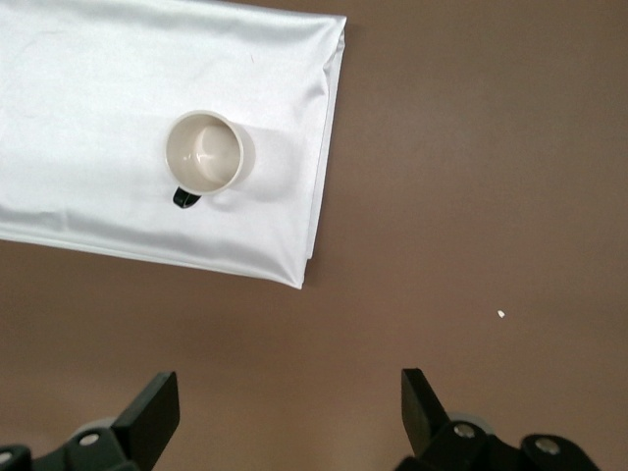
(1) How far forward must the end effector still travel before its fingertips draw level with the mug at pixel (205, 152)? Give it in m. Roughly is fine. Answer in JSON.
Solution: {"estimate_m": 0.37}
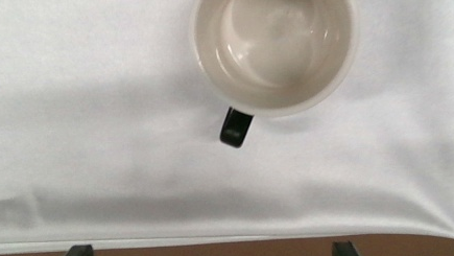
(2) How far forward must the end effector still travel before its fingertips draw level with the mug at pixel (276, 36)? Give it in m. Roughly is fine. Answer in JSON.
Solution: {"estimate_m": 0.16}
